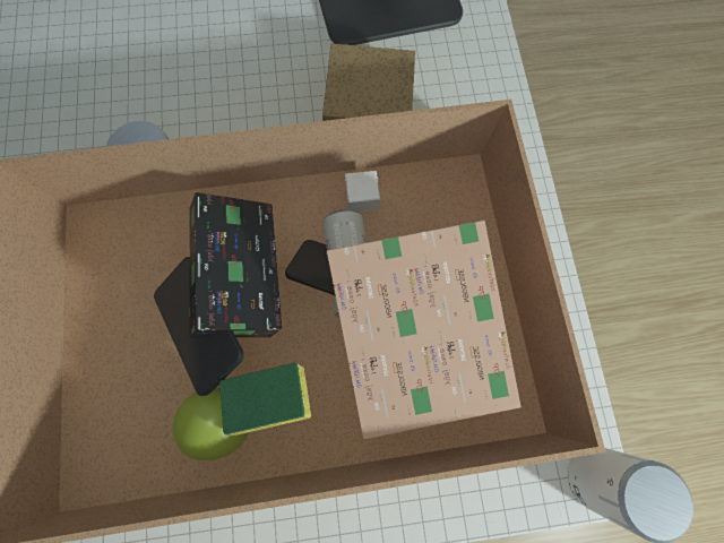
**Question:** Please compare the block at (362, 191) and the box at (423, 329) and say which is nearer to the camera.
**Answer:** The box is closest.

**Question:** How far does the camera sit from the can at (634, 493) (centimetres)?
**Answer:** I'd estimate 41.9 cm.

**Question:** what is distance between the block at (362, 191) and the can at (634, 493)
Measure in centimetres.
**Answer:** About 44.1 cm.

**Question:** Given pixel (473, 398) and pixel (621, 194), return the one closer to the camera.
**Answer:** Pixel (473, 398) is the nearer one.

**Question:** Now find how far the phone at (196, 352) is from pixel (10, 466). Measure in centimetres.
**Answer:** ~21.1 cm

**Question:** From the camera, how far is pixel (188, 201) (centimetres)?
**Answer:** It's 60.0 cm away.

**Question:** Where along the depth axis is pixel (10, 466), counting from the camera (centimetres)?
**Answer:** 44.1 cm, roughly.

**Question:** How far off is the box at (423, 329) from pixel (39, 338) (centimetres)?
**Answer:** They're about 45.0 cm apart.

